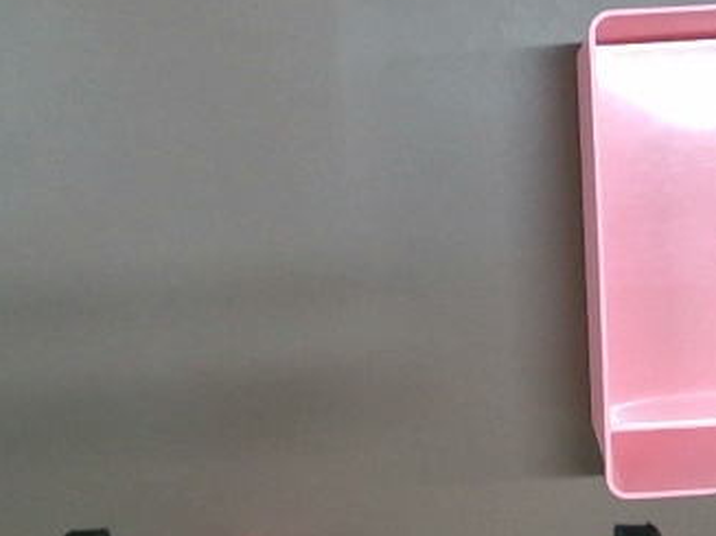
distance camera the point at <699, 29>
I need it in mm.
571
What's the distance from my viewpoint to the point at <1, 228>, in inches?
26.6
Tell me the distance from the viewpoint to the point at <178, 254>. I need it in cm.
66.7
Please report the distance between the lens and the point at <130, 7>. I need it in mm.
641
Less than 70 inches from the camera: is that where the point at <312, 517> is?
Yes
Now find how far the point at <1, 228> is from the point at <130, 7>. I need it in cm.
19.9
